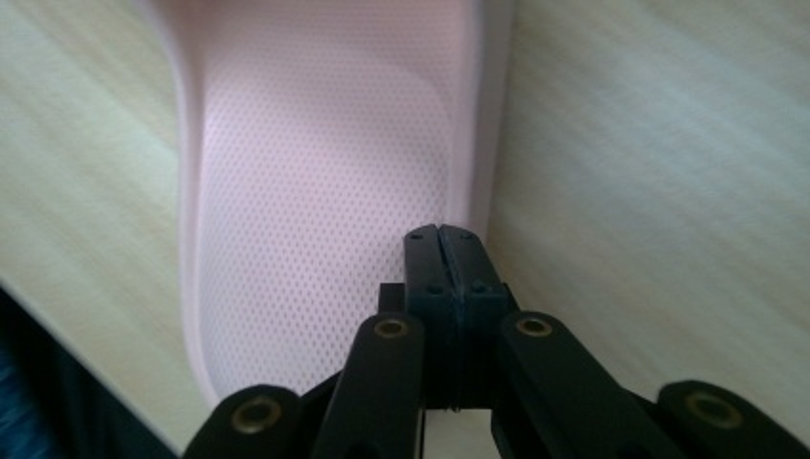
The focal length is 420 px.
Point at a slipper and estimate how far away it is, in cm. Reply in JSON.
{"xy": [339, 92], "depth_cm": 12.5}
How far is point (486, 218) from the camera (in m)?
0.136
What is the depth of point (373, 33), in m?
0.136
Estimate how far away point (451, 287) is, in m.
0.081
